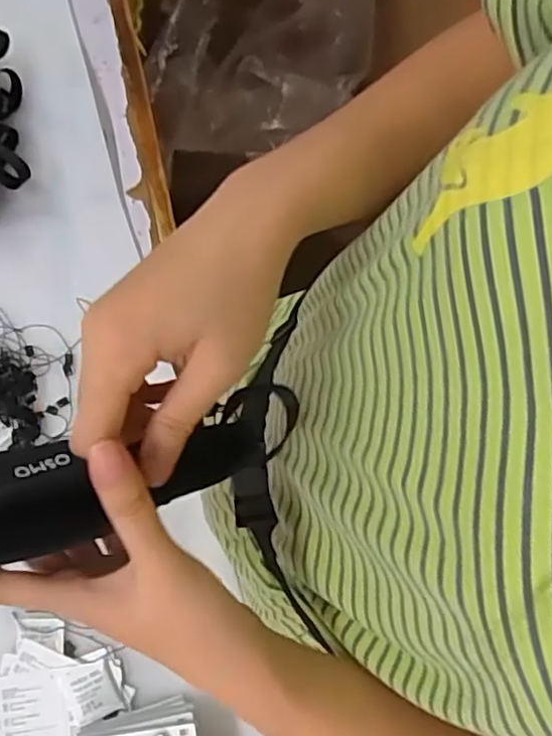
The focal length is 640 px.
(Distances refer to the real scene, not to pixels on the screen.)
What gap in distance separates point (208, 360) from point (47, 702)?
1.239 ft

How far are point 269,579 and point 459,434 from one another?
198 mm

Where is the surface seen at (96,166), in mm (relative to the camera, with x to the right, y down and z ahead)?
(-179, -191, 621)

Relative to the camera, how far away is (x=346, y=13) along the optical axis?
3.895 ft

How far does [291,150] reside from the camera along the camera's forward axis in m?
0.314

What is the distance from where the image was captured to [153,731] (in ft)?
1.470

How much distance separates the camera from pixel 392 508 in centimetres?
25.6

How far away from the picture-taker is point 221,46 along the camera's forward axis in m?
1.419

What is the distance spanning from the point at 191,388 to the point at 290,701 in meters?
0.135

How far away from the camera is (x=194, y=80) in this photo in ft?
4.034

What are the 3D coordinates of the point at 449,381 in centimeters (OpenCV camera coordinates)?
(6.0, 0.7, 25.0)

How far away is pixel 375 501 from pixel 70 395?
0.365 metres

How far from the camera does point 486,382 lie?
234 millimetres

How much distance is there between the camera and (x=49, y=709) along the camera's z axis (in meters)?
0.470

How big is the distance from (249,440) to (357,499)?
0.188ft

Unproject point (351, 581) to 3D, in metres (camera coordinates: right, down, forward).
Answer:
(0.031, 0.096, 0.286)

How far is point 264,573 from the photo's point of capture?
1.289 feet
